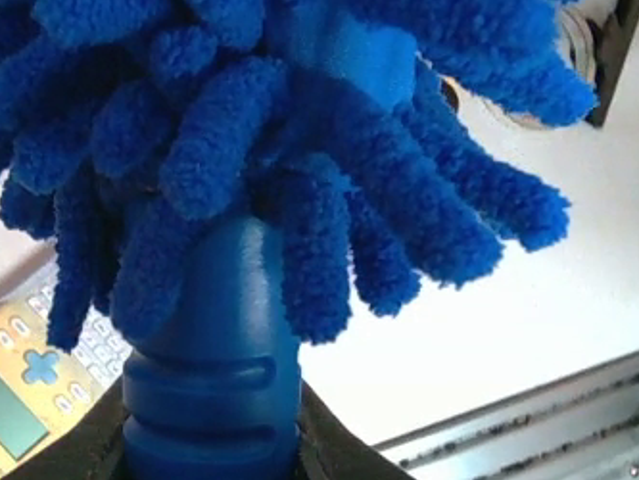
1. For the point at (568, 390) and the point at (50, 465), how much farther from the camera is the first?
46.3 centimeters
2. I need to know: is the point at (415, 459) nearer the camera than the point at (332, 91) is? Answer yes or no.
no
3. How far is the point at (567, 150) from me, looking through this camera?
55.9 centimeters
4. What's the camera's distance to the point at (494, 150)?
53.2 centimeters
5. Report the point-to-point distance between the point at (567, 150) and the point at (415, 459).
24.1 centimeters
